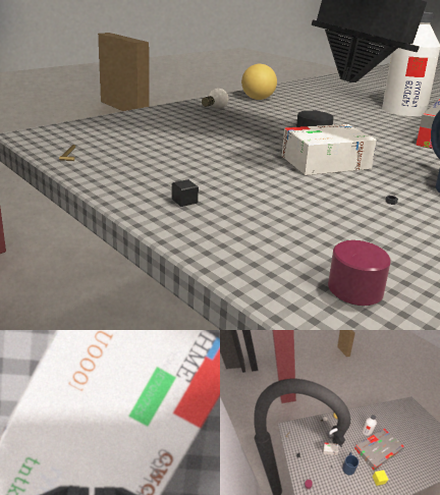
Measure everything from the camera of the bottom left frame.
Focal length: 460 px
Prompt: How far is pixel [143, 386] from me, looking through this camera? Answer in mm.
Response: 150 millimetres

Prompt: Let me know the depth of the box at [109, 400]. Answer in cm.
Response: 14.9 centimetres

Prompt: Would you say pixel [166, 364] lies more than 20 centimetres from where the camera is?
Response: no

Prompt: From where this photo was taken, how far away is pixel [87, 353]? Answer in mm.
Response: 145 millimetres

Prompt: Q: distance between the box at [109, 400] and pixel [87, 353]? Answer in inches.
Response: 0.7 inches

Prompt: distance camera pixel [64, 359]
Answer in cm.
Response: 14.5 centimetres

